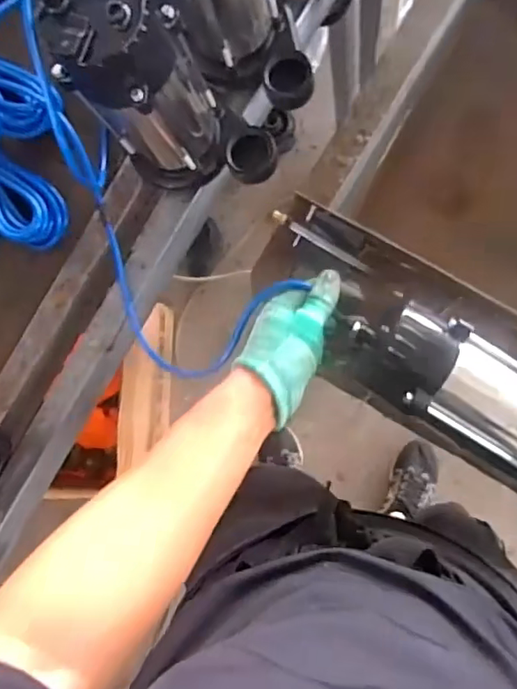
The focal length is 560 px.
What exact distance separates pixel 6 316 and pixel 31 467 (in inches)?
11.39

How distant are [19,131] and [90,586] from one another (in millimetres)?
516

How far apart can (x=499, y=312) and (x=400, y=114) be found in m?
0.285

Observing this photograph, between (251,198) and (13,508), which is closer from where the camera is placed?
(13,508)

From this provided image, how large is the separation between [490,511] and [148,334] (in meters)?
0.908

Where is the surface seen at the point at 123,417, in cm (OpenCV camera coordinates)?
(-28.6, 15.8, 120.7)

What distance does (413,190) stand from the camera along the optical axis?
1.314 m

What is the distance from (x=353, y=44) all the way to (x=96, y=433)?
3.208 feet

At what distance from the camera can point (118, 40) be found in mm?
435

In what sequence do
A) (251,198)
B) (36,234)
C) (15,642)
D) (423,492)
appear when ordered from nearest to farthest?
(15,642) → (36,234) → (423,492) → (251,198)

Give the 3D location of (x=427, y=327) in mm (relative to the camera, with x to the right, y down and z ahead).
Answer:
(140, -14, 452)

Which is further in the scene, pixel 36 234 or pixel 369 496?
pixel 369 496

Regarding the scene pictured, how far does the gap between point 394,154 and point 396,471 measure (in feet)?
2.475

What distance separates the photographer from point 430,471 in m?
1.283

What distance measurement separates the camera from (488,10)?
2.566 feet

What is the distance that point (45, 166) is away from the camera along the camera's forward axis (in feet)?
2.427

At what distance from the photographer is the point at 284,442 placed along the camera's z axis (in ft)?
4.481

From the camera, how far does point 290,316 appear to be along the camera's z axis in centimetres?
45.8

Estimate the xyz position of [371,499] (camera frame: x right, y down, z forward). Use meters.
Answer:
(0.268, 0.365, 1.286)

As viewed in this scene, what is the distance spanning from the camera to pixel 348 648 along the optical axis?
1.023ft

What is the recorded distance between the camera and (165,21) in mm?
470

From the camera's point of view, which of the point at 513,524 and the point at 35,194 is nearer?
the point at 35,194

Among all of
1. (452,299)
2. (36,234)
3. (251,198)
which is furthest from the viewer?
(251,198)
